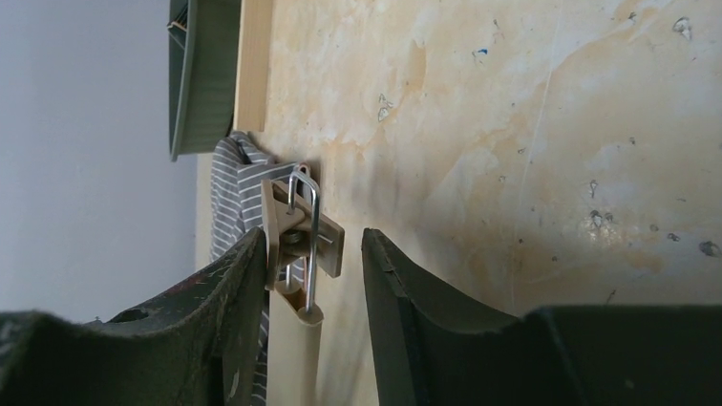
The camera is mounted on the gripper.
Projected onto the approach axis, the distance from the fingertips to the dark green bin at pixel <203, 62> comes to 9.8 inches.
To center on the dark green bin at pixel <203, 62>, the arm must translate left.
